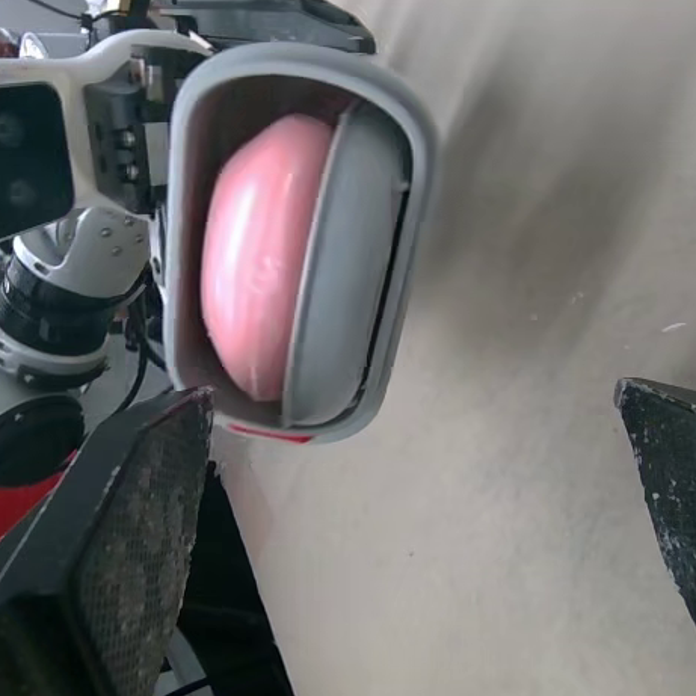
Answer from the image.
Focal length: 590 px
lens-to-case distance (cm)	8.9
longest side of the pink soap (cm)	4.3
measured depth of the pink soap (cm)	8.9
